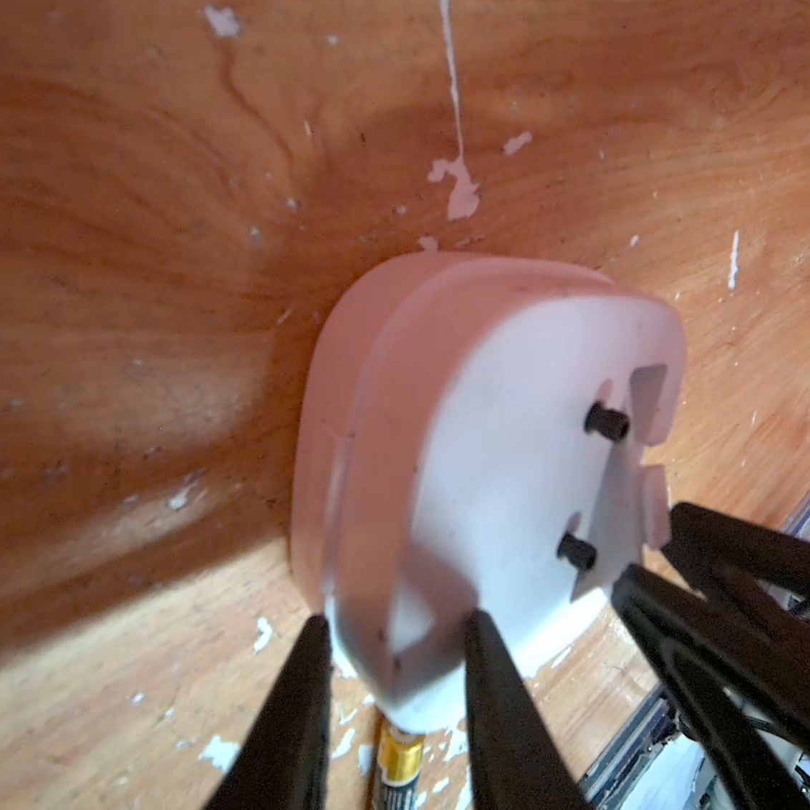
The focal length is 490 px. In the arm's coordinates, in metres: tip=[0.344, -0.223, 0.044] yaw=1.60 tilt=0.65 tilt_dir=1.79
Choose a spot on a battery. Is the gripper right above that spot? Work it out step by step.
Battery: at (401, 748)
Going straight down, the gripper lands at: (398, 638)
Offset right in the image ≈ 0.017 m
Offset up in the image ≈ -0.072 m
Image right, in the arm's axes = (cos(yaw), sin(yaw)) = (cos(1.60), sin(1.60)) = (-0.029, 1.000)
Image up, in the arm's axes = (-sin(yaw), cos(yaw)) = (-1.000, -0.029)
Move = offset right * image right + offset up * image up = 0.017 * (-0.029, 1.000) + (-0.072) * (-1.000, -0.029) = (0.072, 0.019) m
New position = tip + move = (0.344, -0.223) + (0.072, 0.019) = (0.416, -0.204) m
Distance to move = sqrt(0.072^2 + 0.019^2) = 0.074 m
Lined up (within 0.02 m)? 0.074 >= 0.02, so no
